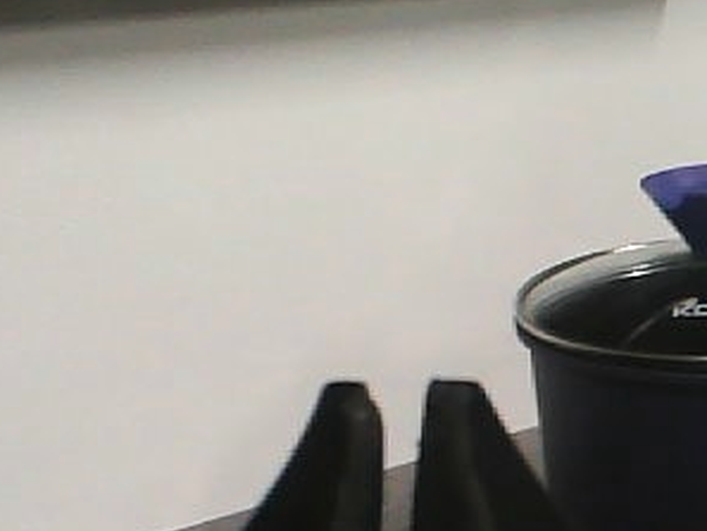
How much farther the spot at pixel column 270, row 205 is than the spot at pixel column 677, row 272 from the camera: 20cm.
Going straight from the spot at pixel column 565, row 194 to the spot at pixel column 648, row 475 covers 35cm.
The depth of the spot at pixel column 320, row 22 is 64cm.
